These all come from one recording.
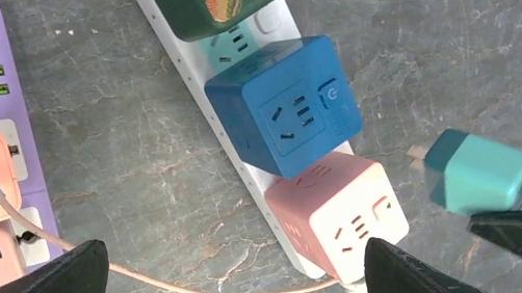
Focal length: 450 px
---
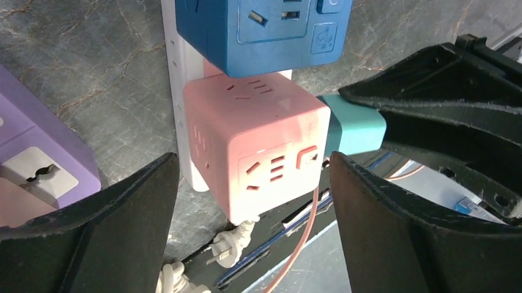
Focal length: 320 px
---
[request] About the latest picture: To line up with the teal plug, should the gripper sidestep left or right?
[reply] right
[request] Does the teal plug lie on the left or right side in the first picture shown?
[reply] right
